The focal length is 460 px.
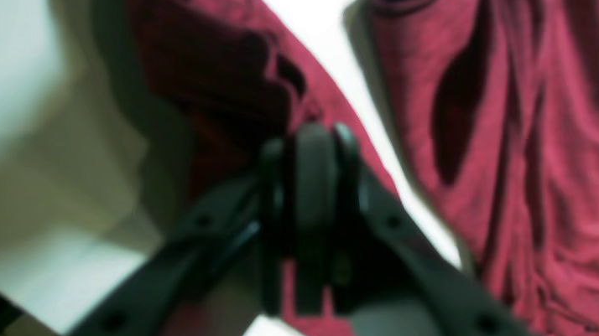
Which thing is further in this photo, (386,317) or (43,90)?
(43,90)

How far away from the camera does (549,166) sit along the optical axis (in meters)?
0.285

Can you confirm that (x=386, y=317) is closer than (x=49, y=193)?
Yes

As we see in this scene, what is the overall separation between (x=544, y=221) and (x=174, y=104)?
0.873ft

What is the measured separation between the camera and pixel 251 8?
126 millimetres

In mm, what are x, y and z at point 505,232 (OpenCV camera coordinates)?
(118, 37, 259)

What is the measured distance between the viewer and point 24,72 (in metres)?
0.114

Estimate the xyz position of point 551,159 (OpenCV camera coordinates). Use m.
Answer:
(0.158, -0.005, 0.284)

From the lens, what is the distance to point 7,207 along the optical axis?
0.404ft

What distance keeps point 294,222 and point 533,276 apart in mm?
294

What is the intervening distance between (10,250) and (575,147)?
0.302 metres

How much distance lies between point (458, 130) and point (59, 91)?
159mm

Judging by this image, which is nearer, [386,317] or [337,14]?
[386,317]

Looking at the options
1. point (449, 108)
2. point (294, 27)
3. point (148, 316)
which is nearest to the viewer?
point (148, 316)

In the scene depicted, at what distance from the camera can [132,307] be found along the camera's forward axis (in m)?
0.067

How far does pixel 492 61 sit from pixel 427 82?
30mm

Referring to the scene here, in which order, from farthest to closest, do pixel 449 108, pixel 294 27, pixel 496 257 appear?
pixel 496 257, pixel 449 108, pixel 294 27

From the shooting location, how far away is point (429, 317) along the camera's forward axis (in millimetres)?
66

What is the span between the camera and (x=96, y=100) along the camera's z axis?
12.6 cm

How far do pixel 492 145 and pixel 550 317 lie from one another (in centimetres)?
27.3

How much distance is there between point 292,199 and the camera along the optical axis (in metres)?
0.102

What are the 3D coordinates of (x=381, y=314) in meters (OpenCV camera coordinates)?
(0.016, 0.028, 0.087)

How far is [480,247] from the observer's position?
0.263 m
